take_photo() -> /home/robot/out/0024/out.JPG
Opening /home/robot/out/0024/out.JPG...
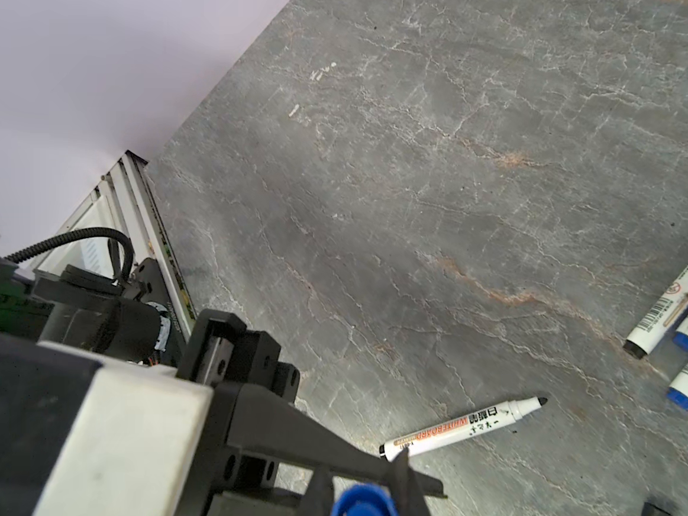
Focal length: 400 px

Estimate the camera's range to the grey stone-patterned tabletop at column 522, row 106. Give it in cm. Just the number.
34.3
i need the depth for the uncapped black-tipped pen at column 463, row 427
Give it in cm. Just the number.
27.5
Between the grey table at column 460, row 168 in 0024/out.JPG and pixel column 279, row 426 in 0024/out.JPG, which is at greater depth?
grey table at column 460, row 168 in 0024/out.JPG
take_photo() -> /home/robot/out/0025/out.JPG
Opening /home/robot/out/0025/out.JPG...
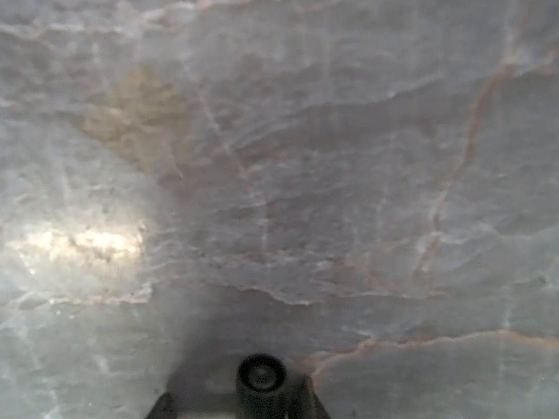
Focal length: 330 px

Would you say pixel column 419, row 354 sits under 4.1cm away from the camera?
no
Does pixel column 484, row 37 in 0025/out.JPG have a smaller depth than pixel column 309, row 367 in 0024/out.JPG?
yes
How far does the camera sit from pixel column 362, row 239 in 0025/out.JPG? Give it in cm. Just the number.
7.9
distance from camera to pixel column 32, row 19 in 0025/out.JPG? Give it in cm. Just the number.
5.6
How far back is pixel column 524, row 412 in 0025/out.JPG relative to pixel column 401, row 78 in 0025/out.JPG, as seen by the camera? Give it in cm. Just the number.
3.6
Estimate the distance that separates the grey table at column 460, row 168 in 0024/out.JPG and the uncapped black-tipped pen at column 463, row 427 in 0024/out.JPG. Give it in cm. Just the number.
20.3
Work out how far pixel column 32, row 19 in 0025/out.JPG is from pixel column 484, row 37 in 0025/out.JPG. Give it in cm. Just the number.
8.3
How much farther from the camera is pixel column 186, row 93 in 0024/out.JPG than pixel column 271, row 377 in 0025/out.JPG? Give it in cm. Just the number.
53.7
